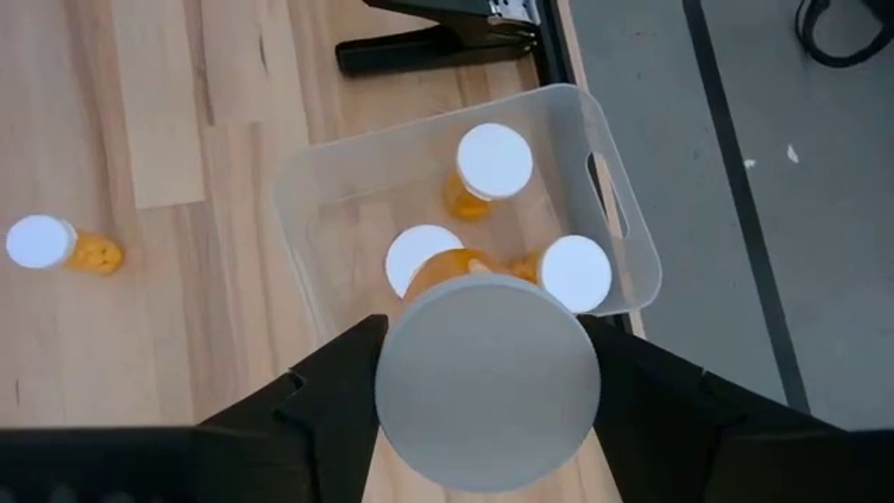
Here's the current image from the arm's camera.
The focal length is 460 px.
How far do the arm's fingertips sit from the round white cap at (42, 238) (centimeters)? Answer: 24 cm
